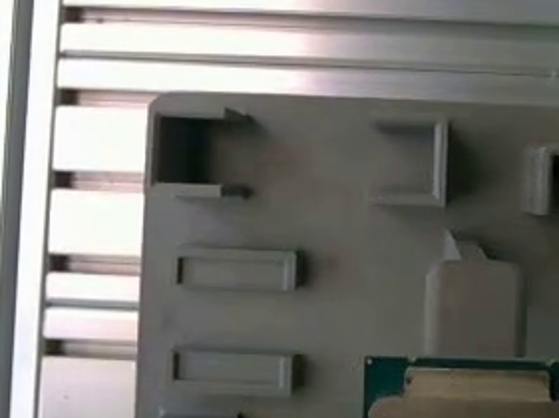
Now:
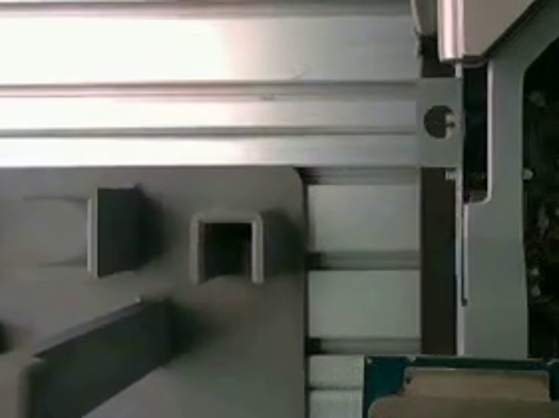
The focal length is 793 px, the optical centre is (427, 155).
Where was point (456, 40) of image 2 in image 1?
out of view
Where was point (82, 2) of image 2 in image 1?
out of view
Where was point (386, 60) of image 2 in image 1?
out of view
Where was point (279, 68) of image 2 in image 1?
out of view
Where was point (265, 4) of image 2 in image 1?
out of view
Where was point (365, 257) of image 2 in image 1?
out of view
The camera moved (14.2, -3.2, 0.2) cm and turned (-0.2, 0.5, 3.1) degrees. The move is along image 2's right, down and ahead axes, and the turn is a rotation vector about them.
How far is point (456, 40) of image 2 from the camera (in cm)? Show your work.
In image 1: out of view, so can't triangulate
Depth by eye ~ 20.9 cm
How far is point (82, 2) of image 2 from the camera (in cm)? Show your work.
In image 1: out of view, so can't triangulate
Depth by eye ~ 37.7 cm
